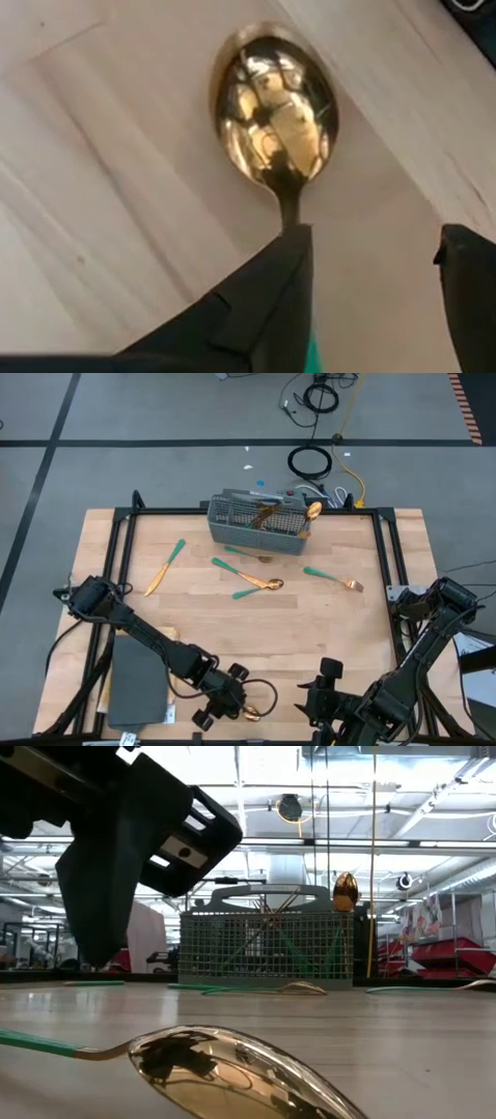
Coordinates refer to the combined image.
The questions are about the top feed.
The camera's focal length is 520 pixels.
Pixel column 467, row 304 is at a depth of 85 millimeters.
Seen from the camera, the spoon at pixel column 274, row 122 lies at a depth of 131 millimeters.
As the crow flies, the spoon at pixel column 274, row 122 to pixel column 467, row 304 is 66 millimeters.
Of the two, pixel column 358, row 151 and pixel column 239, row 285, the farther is pixel column 358, row 151.
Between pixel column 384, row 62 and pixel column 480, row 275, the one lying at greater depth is pixel column 384, row 62.
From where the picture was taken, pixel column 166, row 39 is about 147 millimeters away.
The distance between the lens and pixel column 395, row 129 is 139 millimeters.
